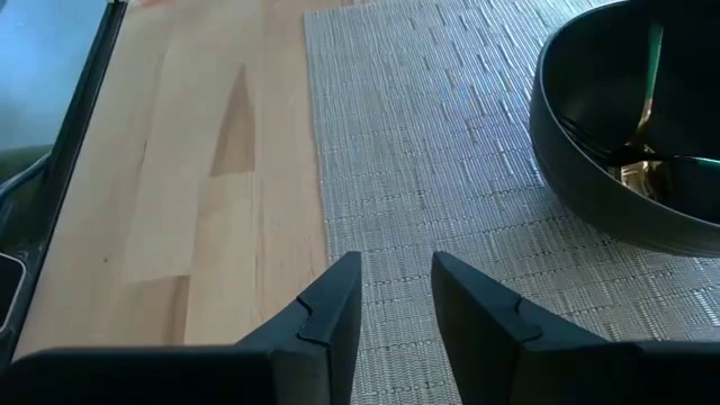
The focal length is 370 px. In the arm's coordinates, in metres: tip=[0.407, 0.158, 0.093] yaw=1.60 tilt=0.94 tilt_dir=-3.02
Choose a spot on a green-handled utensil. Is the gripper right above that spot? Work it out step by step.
Green-handled utensil: pixel (651, 55)
Going straight down, the gripper lands at: (409, 339)
Gap right in the image ≈ 0.149 m
Gap up in the image ≈ 0.143 m
Image right, in the arm's axes = (cos(yaw), sin(yaw)) = (cos(1.60), sin(1.60)) = (-0.029, 1.000)
Image up, in the arm's axes = (-sin(yaw), cos(yaw)) = (-1.000, -0.029)
Move = gap right · image right + gap up · image up = 0.149 · (-0.029, 1.000) + 0.143 · (-1.000, -0.029) = (-0.147, 0.145) m
New position = tip + move = (0.407, 0.158) + (-0.147, 0.145) = (0.260, 0.303) m
Length of the move = √((-0.147)² + 0.145²) = 0.206 m
Lined up (within 0.02 m)? 0.206 ≥ 0.02, so no
